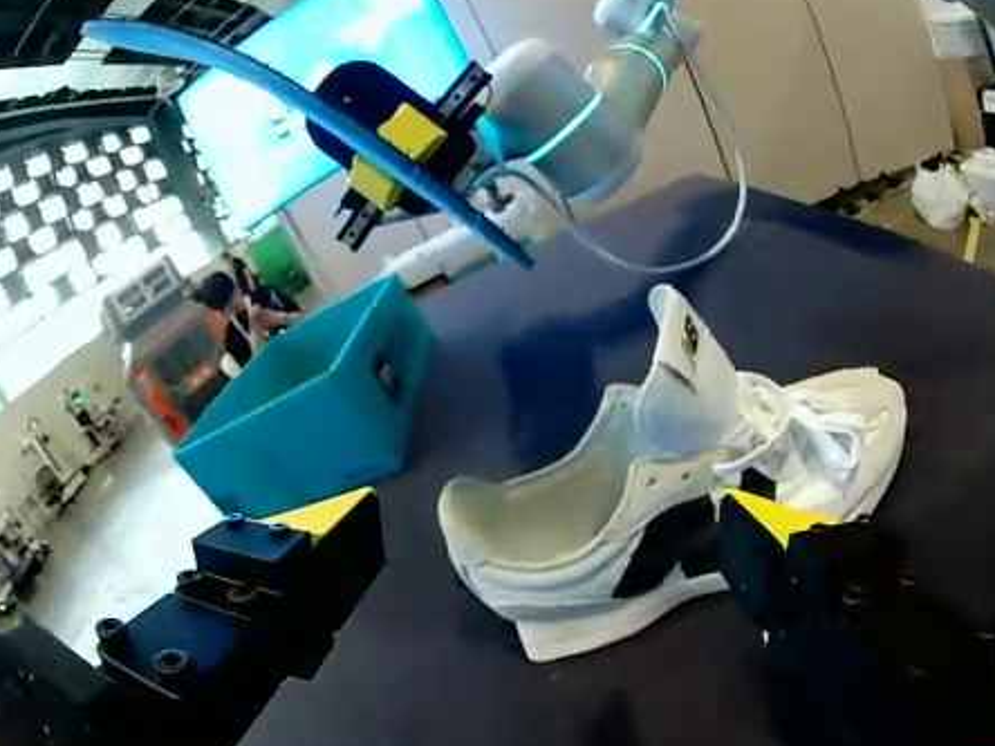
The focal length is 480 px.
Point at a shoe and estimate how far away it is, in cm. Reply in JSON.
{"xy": [543, 536], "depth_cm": 25.0}
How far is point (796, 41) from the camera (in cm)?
184.3
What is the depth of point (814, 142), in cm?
209.6
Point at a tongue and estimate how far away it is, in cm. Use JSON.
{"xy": [686, 397], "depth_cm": 19.2}
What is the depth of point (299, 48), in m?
1.254
